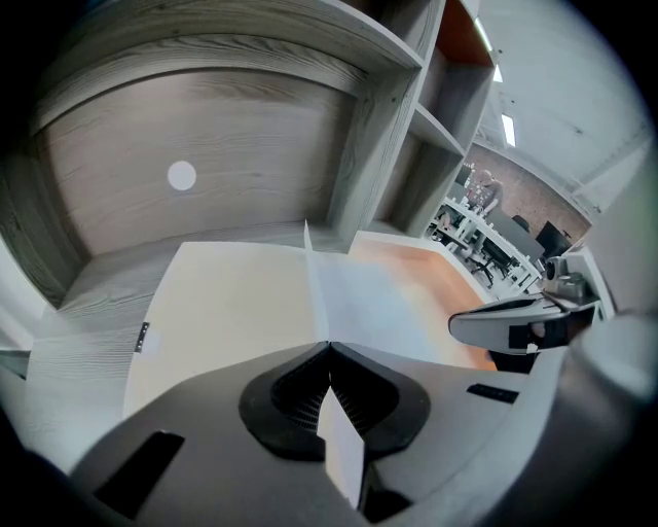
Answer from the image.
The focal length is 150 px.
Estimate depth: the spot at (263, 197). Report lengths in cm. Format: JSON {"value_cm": 27.8}
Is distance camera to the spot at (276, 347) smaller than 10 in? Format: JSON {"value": true}
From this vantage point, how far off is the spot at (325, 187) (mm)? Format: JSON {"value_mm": 327}
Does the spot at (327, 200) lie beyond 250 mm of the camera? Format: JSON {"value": true}
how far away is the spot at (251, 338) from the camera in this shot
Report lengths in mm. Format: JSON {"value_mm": 146}
